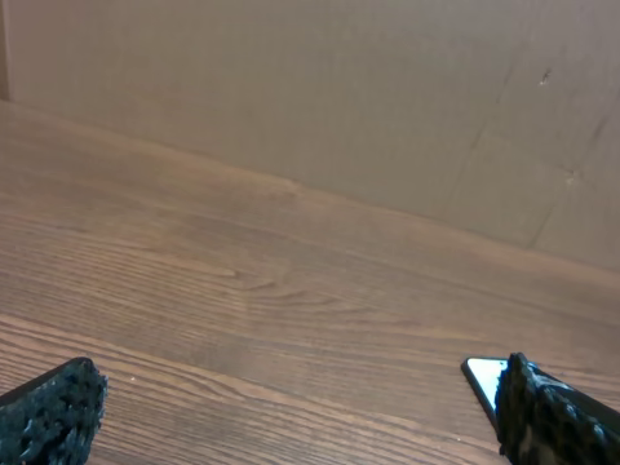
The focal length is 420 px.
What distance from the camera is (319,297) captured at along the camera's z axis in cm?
40.5

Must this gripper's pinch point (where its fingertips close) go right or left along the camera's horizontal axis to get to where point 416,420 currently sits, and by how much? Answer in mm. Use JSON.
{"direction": "right", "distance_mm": 80}

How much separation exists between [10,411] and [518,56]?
0.609 meters

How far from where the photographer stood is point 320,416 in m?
0.291

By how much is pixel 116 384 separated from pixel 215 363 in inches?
2.62

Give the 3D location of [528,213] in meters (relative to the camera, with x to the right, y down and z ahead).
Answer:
(0.322, -0.028, 0.619)

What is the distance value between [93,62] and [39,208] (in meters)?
0.278

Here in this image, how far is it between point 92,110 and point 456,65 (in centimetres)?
51.7

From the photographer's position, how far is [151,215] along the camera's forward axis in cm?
45.5

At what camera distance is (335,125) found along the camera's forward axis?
58.9cm

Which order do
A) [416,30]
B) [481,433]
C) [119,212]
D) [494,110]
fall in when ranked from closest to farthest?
[481,433] < [119,212] < [416,30] < [494,110]

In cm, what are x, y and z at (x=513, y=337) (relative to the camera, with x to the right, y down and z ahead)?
(20.7, 10.7, 42.7)

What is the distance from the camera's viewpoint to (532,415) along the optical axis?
0.083 meters

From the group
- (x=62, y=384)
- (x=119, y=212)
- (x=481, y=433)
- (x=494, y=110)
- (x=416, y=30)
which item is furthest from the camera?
(x=494, y=110)

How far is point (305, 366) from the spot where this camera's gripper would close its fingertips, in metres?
0.242

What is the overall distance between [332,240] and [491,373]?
0.730ft

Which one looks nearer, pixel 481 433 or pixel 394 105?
pixel 481 433

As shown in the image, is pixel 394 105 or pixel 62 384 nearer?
pixel 62 384

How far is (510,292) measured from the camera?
19.95 inches

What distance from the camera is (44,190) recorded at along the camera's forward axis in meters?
0.441

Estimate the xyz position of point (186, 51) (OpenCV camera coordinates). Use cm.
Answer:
(-16.7, -24.5, 56.3)

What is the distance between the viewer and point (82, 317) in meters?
0.311

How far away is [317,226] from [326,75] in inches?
8.09

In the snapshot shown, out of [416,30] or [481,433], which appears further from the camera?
[416,30]

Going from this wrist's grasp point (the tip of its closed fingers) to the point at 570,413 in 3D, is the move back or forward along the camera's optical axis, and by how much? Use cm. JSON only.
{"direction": "back", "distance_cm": 2.3}

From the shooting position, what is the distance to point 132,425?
0.251 meters

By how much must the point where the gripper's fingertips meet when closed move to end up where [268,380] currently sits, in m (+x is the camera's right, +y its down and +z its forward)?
(-0.029, 0.074, 0.210)
